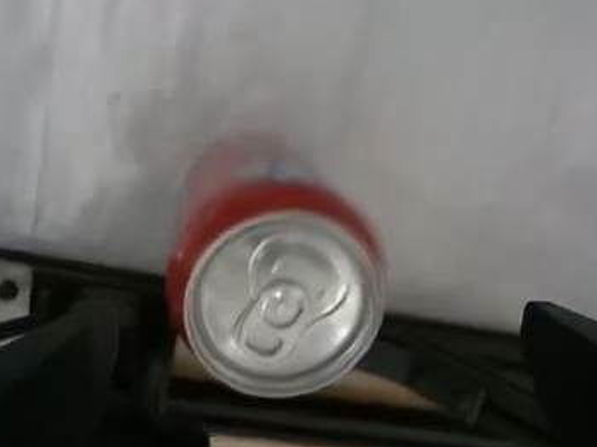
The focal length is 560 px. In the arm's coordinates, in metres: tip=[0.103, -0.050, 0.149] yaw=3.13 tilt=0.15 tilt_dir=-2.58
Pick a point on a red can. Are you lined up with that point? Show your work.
Red can: pixel (276, 300)
Going straight down, the gripper lands at: (278, 250)
Offset right in the image ~ -0.001 m
Offset up in the image ~ -0.014 m
Image right, in the arm's axes = (cos(yaw), sin(yaw)) = (cos(3.13), sin(3.13)) = (-1.000, 0.012)
Image up, in the arm's axes = (-sin(yaw), cos(yaw)) = (-0.012, -1.000)
Move = offset right * image right + offset up * image up = -0.001 * (-1.000, 0.012) + (-0.014) * (-0.012, -1.000) = (0.001, 0.014) m
Target = tip + move = (0.103, -0.050) + (0.001, 0.014) = (0.104, -0.036) m
Length of the move = sqrt(0.001**2 + 0.014**2) = 0.014 m
Lined up (within 0.02 m)? 0.014 < 0.02, so yes
